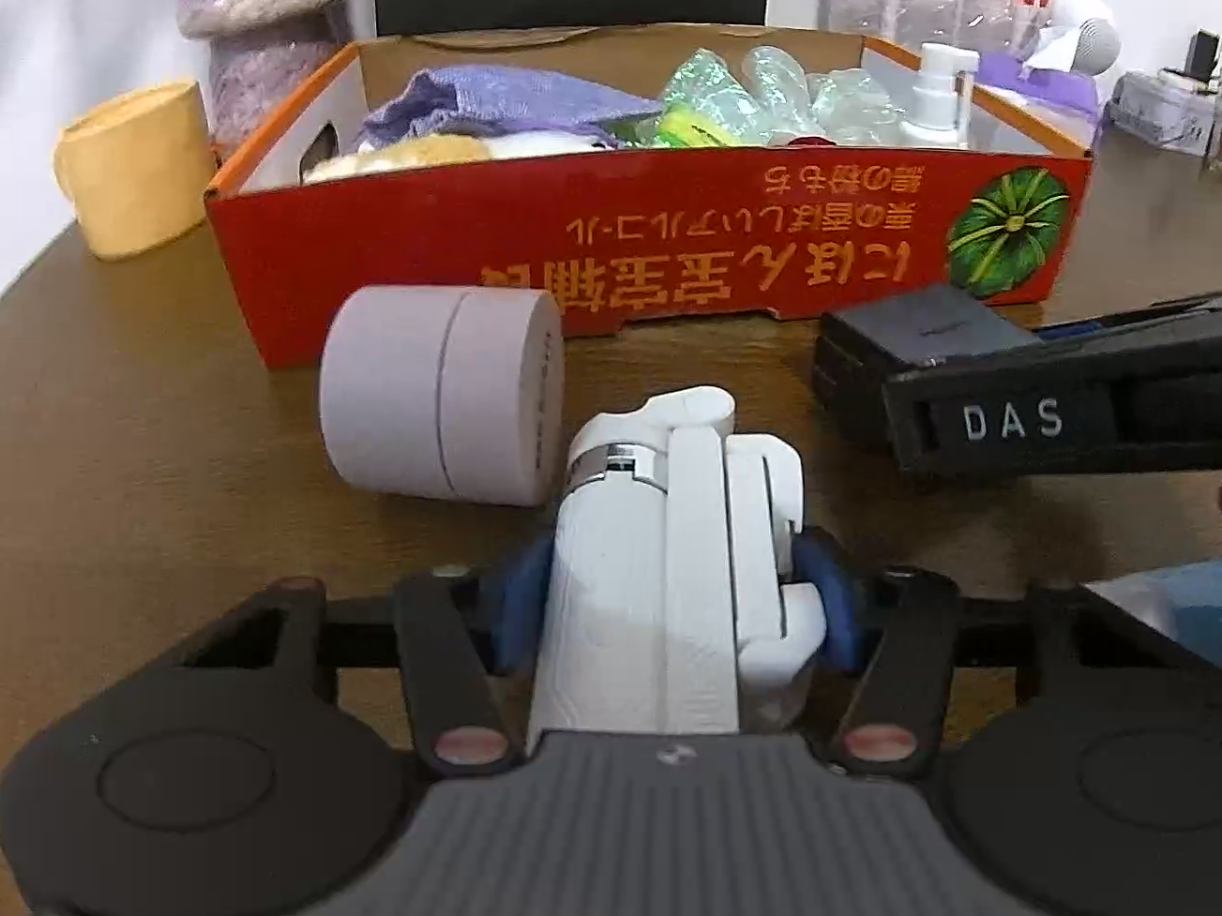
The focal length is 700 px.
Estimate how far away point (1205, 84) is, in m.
0.556
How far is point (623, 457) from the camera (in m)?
0.153
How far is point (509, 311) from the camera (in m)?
0.160
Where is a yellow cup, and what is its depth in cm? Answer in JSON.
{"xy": [138, 169], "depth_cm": 27.2}
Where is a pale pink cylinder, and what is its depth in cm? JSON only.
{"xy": [441, 393], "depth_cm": 15.1}
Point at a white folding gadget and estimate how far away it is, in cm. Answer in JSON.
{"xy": [651, 563], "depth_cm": 12.9}
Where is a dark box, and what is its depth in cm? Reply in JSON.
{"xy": [923, 336], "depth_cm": 19.7}
